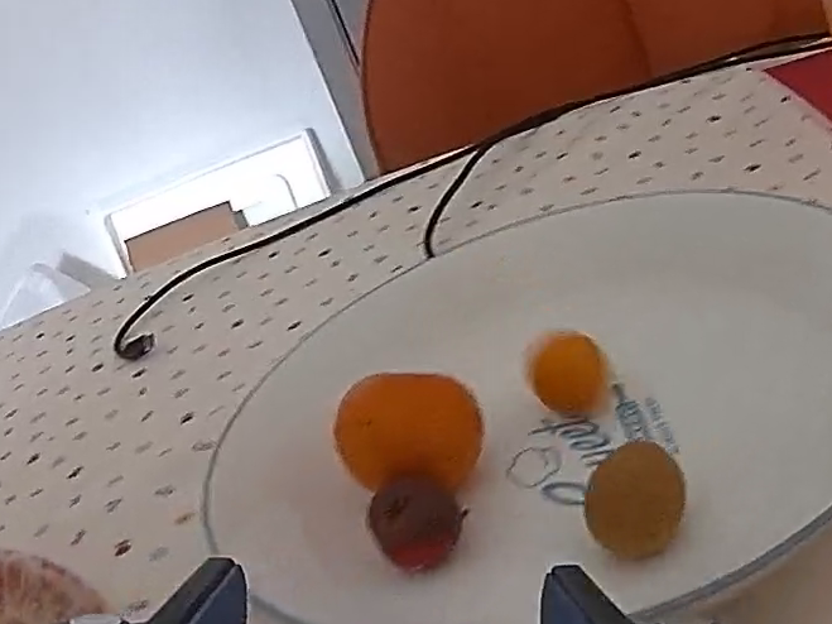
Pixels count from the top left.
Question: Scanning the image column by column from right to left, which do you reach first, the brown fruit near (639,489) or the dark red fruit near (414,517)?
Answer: the brown fruit

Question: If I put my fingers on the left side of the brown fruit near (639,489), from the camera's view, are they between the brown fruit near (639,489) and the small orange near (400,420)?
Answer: yes

